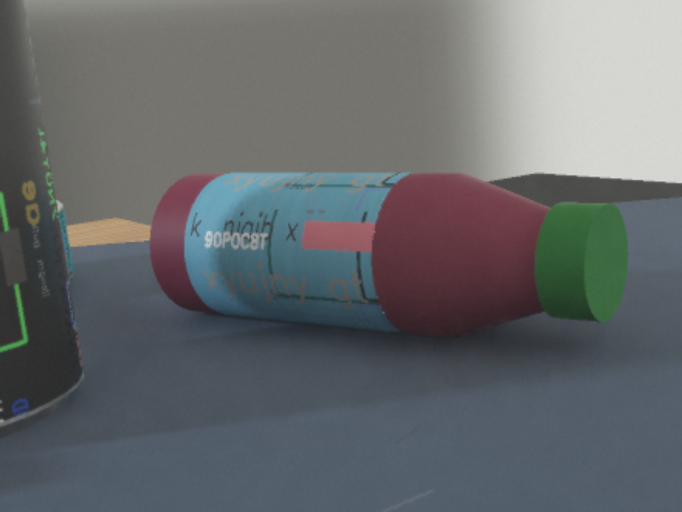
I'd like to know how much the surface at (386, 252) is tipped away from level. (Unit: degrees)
about 77 deg

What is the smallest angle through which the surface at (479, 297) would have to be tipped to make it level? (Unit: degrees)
about 68 deg

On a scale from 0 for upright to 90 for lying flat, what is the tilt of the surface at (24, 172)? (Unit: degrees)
about 0 deg

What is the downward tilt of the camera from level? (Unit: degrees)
about 11 deg

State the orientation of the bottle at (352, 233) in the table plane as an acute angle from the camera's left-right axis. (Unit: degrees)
about 36 deg

